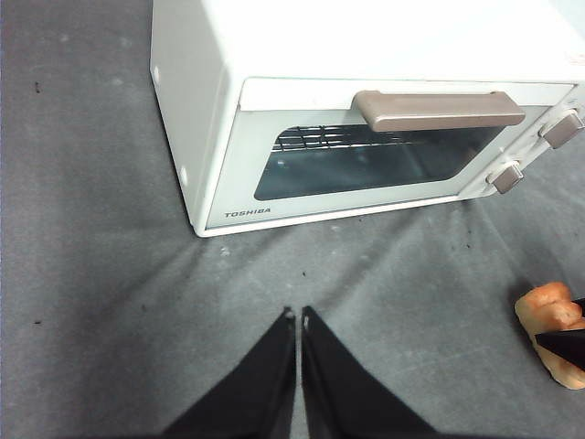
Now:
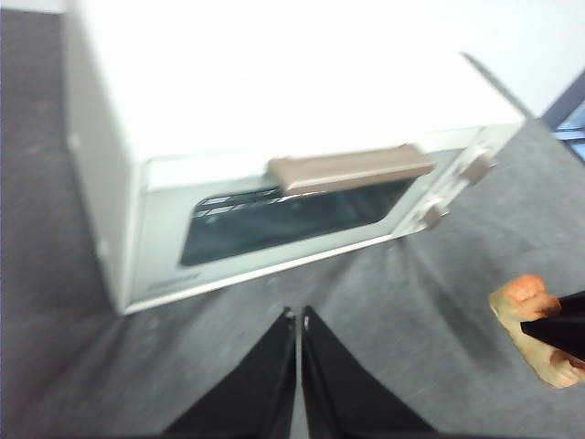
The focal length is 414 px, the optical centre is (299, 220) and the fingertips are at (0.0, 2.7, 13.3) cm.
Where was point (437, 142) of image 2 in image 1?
[525, 95]
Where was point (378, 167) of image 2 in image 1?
[466, 111]
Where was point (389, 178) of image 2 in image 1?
[475, 124]
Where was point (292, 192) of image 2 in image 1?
[377, 127]
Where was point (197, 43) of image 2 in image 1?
out of view
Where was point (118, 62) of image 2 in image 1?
out of view
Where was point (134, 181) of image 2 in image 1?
[231, 98]
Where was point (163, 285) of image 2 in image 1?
[238, 214]
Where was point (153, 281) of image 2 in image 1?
[230, 208]
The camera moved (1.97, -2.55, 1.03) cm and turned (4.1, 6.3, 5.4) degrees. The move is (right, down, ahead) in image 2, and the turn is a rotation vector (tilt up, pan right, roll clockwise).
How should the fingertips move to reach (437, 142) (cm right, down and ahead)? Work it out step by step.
In image 1: (525, 95)
Lens distortion: small
With the camera's turn undone = (525, 95) rotated by (-4.1, -6.3, -5.4) degrees = (455, 115)
Disparity in y = 115 - 142 = -27 px
Pixels from centre = 115 - 220 = -105 px
Depth = (focal length * move down - pixels from centre * move ahead) / disparity = (414 * (-2.55) - (-105) * 1.03) / (-27) = (-1055.7 - (-108.15)) / (-27) = -947.55 / (-27) = 35.1 cm
Right of the camera = (x - centre x) * depth / focal length = (437 - 299) * 35.1 / 414 = 11.7 cm
Down from the camera = (y - centre y) * depth / focal length = (142 - 220) * 35.1 / 414 = -6.6 cm
Offset = (right, down, depth) - fingertips = (11.7, -6.6, 35.1) - (0.0, 2.7, 13.3) = (11.7, -9.3, 21.8) cm
Would the fingertips close on that exact spot? no
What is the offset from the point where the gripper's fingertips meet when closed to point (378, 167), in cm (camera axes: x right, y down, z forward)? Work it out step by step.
In image 1: (466, 111)
Lens distortion: small
With the camera's turn undone = (466, 111) rotated by (-4.1, -6.3, -5.4) degrees = (404, 133)
Disparity in y = 133 - 167 = -34 px
Pixels from centre = 133 - 220 = -87 px
Depth = (focal length * move down - pixels from centre * move ahead) / disparity = (414 * (-2.55) - (-87) * 1.03) / (-34) = (-1055.7 - (-89.61)) / (-34) = -966.09 / (-34) = 28.4 cm
Right of the camera = (x - centre x) * depth / focal length = (378 - 299) * 28.4 / 414 = 5.4 cm
Down from the camera = (y - centre y) * depth / focal length = (167 - 220) * 28.4 / 414 = -3.6 cm
Offset = (right, down, depth) - fingertips = (5.4, -3.6, 28.4) - (0.0, 2.7, 13.3) = (5.4, -6.3, 15.1) cm
Would the fingertips close on that exact spot? no
